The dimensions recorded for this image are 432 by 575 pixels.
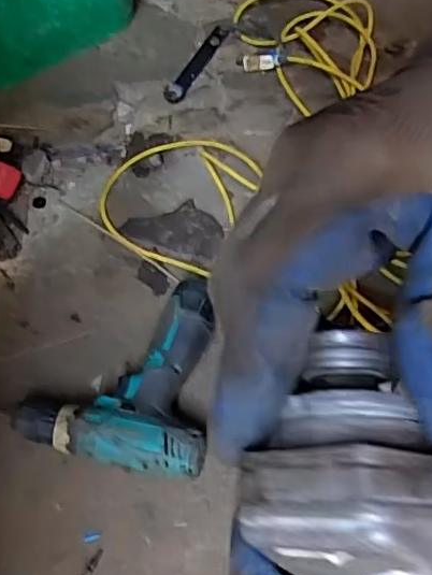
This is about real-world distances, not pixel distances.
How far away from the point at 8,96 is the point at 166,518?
502 mm

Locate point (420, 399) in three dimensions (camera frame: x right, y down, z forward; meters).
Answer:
(0.052, 0.028, 0.171)

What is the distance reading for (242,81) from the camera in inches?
30.48

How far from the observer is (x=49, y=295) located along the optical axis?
2.310ft

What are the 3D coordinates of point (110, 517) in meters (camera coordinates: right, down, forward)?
(-0.100, 0.210, 0.611)

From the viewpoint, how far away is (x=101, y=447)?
59.2 centimetres

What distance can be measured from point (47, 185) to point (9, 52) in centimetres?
16.5

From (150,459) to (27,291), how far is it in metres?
0.24

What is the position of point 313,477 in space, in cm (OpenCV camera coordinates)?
(2.2, 4.3, 15.6)

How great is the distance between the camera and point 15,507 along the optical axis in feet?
2.01

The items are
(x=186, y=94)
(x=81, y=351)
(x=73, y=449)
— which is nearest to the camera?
(x=73, y=449)

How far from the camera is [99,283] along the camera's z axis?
71.4 centimetres

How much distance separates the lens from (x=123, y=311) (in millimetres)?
704

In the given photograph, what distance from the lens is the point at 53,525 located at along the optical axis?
607 millimetres

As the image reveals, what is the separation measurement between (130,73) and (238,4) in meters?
0.19

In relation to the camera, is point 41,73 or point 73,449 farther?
point 41,73

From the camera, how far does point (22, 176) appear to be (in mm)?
732

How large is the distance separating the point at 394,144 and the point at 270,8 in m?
0.73

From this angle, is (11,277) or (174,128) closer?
(11,277)

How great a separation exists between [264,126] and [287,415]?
2.235 ft

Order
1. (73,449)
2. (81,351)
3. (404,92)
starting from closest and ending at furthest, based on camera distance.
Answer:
(404,92) < (73,449) < (81,351)

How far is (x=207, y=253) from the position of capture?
0.74 meters

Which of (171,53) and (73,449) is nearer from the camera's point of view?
(73,449)
